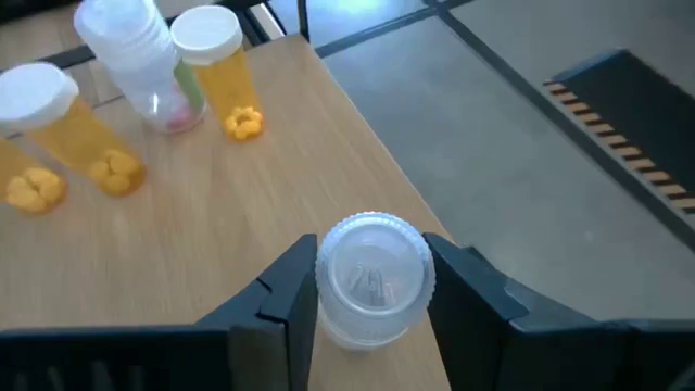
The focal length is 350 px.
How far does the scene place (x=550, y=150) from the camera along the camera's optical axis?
4.450 ft

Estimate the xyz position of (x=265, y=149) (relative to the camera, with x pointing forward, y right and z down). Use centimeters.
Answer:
(18.2, -4.3, -2.5)

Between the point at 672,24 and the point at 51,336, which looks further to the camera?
the point at 672,24

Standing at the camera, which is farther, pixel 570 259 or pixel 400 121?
pixel 400 121

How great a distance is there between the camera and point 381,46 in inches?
65.13

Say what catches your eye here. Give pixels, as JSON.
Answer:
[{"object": "clear ribbed-cap bottle", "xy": [374, 270]}, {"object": "cap", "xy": [325, 315]}]

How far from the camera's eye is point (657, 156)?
1334mm

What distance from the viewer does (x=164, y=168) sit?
0.177m

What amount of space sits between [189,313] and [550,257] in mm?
1247

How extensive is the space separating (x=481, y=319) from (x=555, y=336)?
0.80 inches

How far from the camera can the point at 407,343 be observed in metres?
0.139

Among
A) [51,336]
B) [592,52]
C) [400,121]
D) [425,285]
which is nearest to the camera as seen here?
[51,336]

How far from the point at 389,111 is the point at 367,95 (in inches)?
4.99

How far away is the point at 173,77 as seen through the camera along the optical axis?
0.539 ft

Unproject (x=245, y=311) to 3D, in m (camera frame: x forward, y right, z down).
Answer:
(0.062, -0.018, 0.020)

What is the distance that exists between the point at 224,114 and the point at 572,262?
127.3cm

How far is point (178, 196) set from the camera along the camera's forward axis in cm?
17.0

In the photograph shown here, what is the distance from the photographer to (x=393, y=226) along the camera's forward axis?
9.7 centimetres
